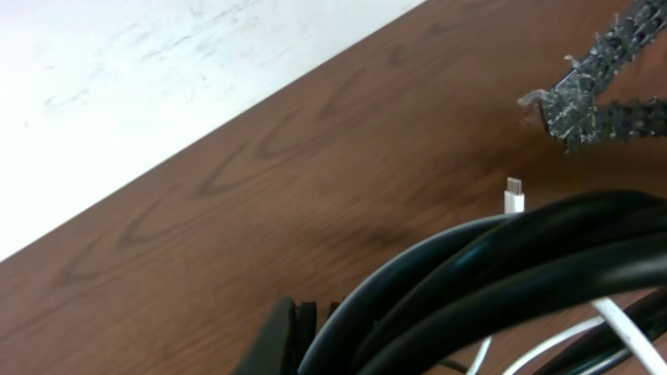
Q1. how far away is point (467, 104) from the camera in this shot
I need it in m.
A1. 0.50 m.

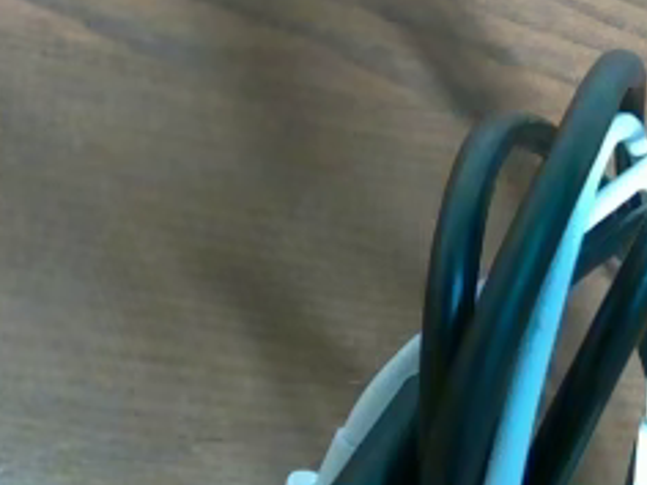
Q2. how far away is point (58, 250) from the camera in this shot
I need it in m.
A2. 0.24 m.

